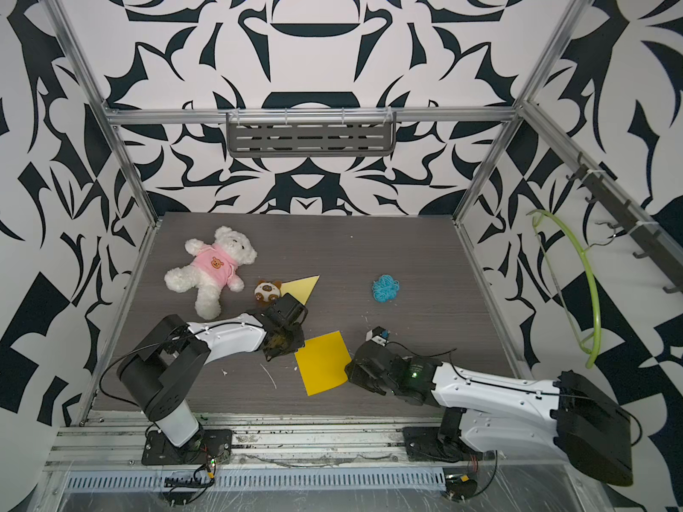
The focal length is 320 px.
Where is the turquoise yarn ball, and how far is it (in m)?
(384, 289), 0.999 m
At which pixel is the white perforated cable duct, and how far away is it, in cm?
(287, 478), 71.7 cm
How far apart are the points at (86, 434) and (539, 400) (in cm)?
93.9
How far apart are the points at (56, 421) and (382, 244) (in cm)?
107.1
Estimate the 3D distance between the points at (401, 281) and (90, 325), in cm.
92.8
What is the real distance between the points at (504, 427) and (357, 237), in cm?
73.8
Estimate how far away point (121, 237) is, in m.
1.072
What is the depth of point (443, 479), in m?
0.722
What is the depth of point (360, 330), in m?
0.952
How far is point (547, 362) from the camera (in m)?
0.881
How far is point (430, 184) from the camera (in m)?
1.167
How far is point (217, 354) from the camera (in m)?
0.528
